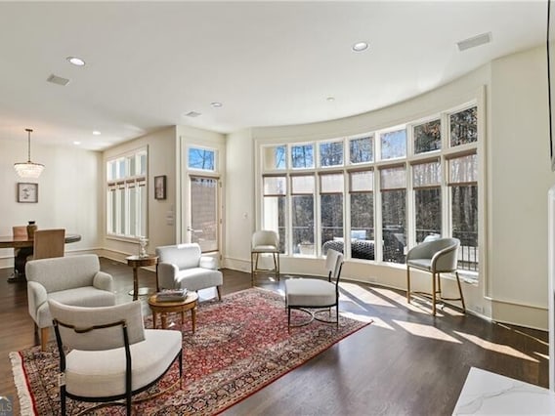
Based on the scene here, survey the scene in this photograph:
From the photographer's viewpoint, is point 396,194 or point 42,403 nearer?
point 42,403

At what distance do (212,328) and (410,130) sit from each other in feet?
14.3

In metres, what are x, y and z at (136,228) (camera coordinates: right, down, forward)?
(-3.66, 0.54, 7.47)

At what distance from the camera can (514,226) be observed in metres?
3.66

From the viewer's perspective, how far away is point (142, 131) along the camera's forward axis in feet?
21.7

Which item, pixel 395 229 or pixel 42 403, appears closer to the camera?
pixel 42 403

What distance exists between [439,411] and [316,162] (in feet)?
15.7

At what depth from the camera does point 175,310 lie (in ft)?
10.1

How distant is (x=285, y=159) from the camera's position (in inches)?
257

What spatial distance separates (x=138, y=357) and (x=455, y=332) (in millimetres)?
3354

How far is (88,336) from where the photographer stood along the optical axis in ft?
5.69

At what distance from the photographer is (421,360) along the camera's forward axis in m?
2.82

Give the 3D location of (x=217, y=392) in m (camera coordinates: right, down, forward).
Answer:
(-0.47, 1.43, 2.28)

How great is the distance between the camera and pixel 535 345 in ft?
10.3

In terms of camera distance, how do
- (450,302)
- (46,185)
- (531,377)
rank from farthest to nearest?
(46,185) → (450,302) → (531,377)

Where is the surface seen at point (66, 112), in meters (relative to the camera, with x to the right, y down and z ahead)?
(-3.83, -1.73, 5.18)

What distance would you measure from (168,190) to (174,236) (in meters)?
1.02

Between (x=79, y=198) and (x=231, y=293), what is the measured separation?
243 inches

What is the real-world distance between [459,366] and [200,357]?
2365 mm

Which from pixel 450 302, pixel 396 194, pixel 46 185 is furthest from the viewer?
pixel 46 185

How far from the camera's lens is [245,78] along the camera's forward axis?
13.1 ft

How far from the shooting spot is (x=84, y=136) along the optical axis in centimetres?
688

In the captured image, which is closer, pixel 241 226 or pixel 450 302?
pixel 450 302
